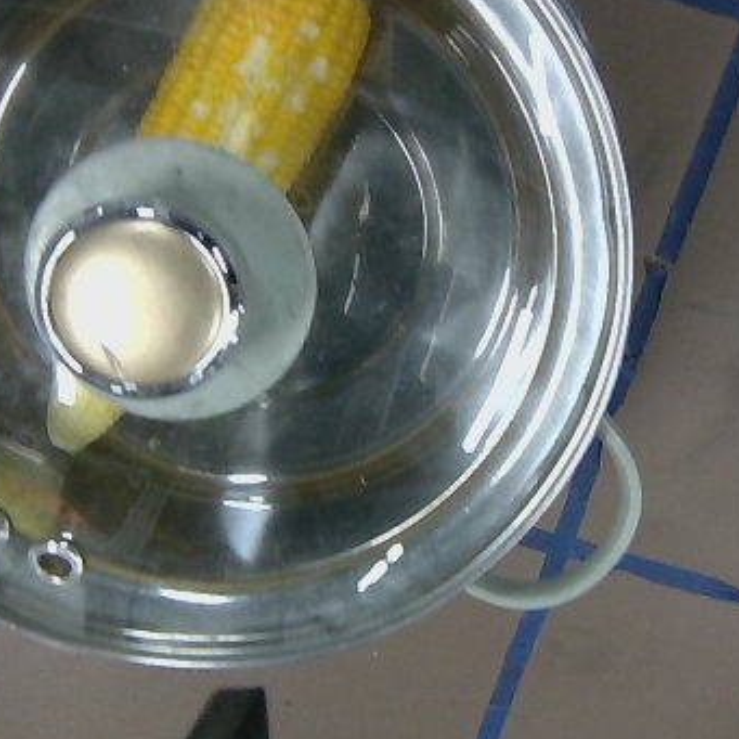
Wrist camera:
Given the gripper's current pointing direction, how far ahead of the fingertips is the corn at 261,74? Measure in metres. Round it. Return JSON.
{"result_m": 0.15}
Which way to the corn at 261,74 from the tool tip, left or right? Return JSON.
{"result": "left"}
